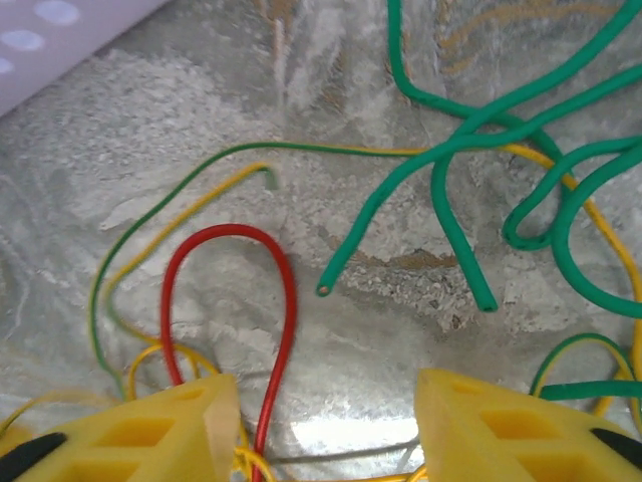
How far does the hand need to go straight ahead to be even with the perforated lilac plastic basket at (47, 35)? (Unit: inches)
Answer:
2.0 inches
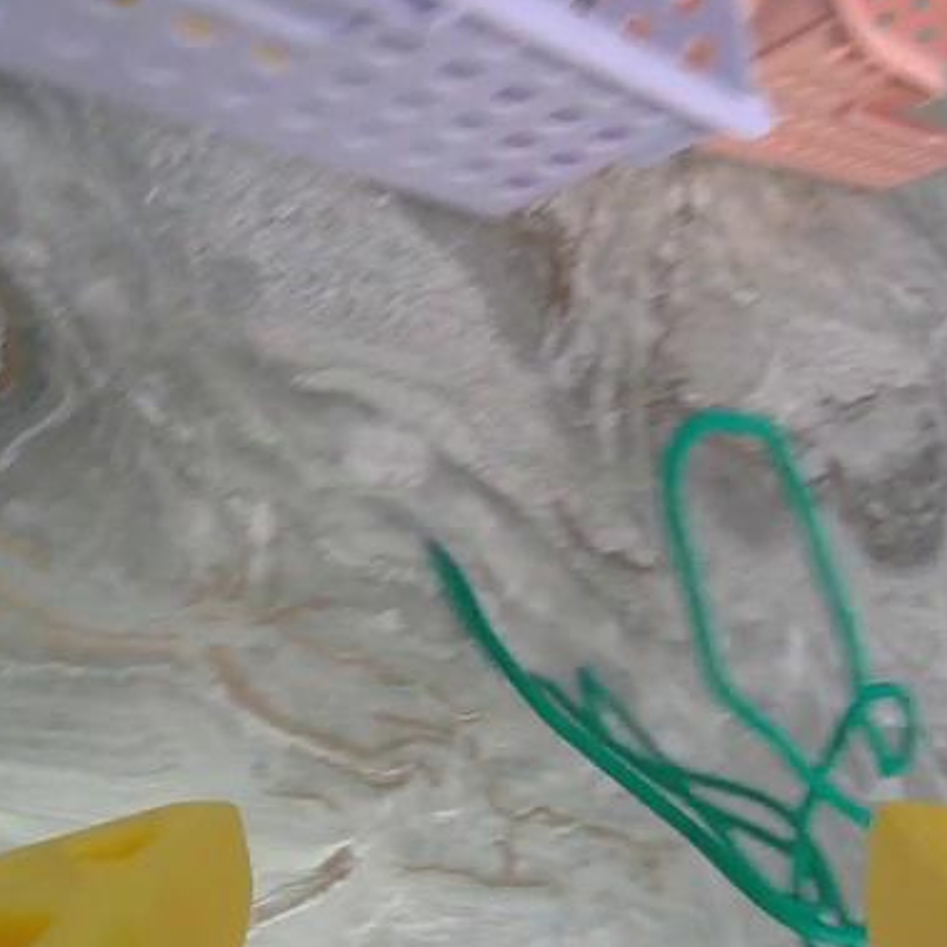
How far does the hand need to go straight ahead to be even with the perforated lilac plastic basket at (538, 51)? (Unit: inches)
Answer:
4.8 inches
